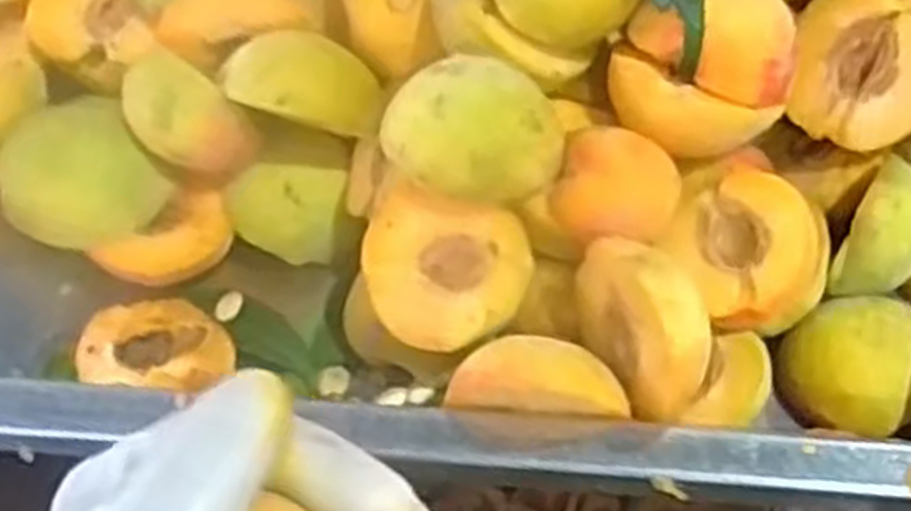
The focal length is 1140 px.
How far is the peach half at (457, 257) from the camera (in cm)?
42.3
